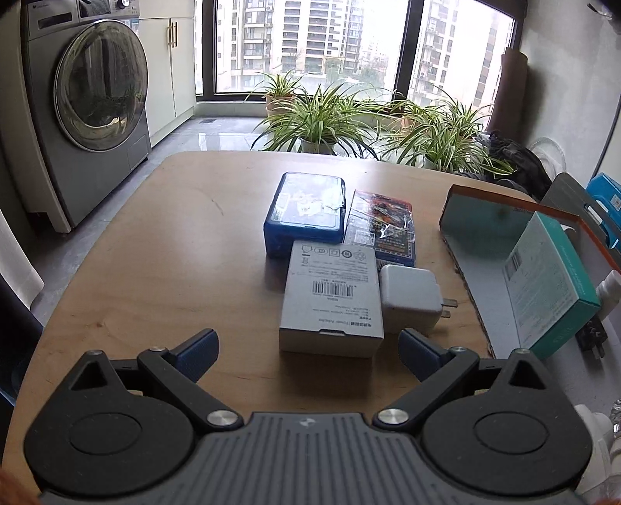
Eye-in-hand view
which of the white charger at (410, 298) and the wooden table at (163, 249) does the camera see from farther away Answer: the wooden table
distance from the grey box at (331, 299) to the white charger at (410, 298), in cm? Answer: 5.0 cm
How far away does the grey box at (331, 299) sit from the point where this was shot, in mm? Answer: 167 mm
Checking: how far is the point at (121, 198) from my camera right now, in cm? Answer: 89.5 cm
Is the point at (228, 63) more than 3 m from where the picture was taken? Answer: no
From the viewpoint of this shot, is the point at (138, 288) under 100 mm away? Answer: no
